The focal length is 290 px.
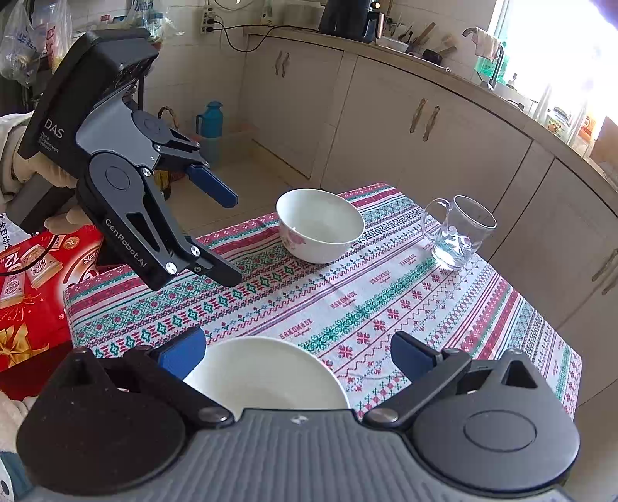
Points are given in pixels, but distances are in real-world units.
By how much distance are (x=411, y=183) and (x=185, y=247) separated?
101.5 centimetres

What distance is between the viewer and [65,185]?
0.453 ft

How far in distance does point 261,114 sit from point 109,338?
157.8 centimetres

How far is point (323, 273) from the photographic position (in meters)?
0.347

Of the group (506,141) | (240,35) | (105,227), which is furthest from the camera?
(240,35)

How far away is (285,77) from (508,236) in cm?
124.8

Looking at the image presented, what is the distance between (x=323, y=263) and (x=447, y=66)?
4.513 ft

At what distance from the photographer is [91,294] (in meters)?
0.252

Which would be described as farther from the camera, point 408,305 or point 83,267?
point 83,267

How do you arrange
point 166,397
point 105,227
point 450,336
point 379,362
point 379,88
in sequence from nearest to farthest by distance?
point 166,397 < point 105,227 < point 379,362 < point 450,336 < point 379,88

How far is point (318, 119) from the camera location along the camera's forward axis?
3.978ft

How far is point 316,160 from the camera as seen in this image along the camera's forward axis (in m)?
1.325

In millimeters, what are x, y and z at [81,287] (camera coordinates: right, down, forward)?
(-246, 25, 255)

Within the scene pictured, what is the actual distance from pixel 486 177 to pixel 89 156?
39.02 inches

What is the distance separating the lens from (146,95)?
118.9cm

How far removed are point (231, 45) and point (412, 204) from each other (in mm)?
1489

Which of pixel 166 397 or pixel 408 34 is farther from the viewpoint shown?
pixel 408 34

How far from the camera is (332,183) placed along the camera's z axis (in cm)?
130.6

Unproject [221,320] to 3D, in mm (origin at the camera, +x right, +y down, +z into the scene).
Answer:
(-76, 55, 273)

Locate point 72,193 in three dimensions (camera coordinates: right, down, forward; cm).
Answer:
(-16.4, -5.2, 15.4)

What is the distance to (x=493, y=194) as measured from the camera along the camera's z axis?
0.760 metres

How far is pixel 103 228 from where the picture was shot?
0.424ft
